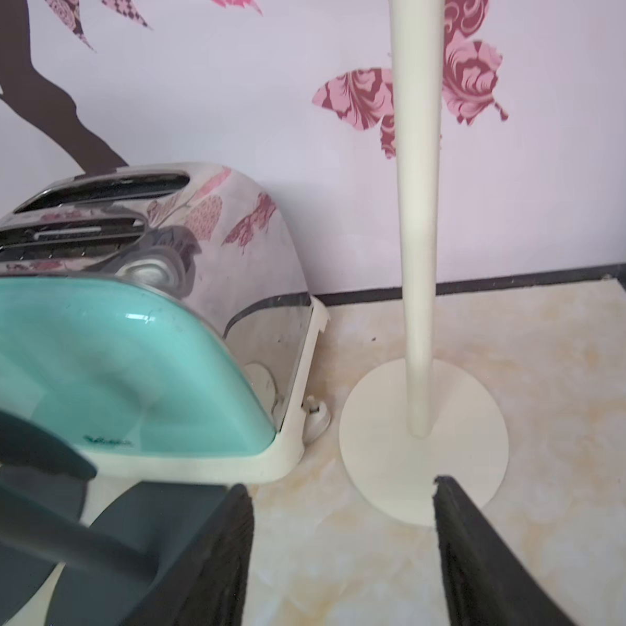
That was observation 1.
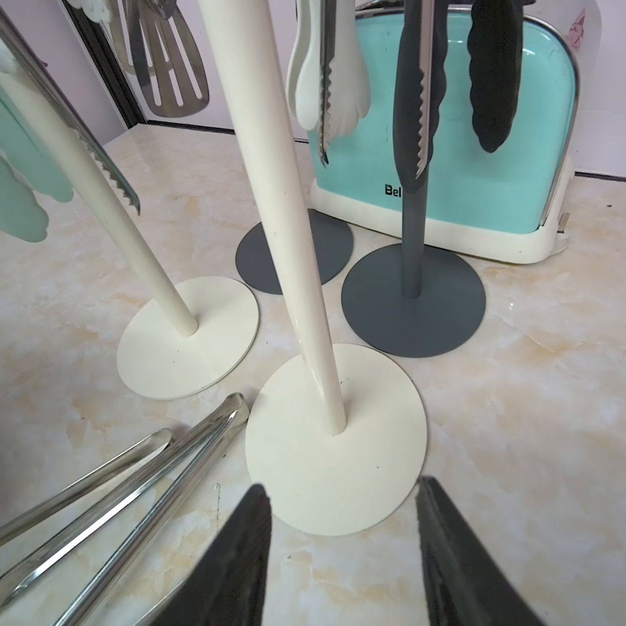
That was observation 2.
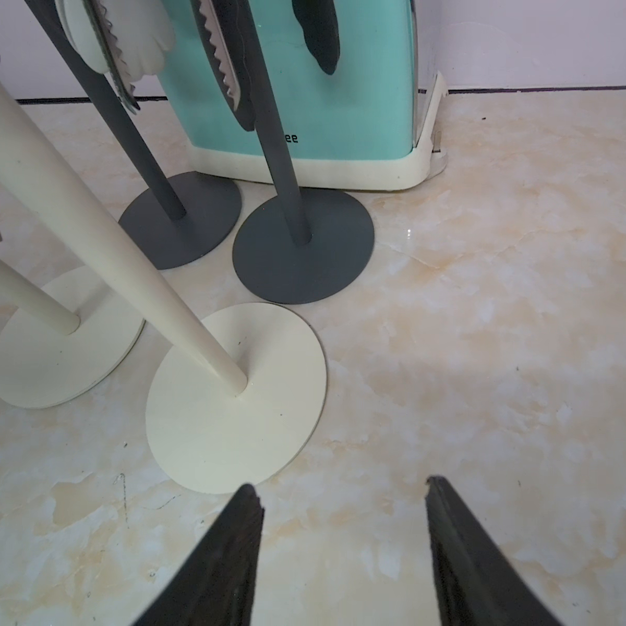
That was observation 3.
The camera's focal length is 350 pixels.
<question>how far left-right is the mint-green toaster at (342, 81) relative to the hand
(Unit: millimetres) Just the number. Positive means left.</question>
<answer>+3</answer>
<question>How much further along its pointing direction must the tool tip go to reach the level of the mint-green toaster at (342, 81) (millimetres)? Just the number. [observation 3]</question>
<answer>264</answer>
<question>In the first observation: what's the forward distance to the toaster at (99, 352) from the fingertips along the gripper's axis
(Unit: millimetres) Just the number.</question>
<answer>105</answer>
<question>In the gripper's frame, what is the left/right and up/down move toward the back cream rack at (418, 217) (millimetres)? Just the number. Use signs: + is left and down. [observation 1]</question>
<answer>-35, -46</answer>
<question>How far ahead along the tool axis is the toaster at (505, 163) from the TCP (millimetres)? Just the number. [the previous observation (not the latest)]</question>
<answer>245</answer>
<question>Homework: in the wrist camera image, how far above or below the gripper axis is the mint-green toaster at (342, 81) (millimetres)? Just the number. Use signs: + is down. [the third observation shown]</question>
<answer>-109</answer>
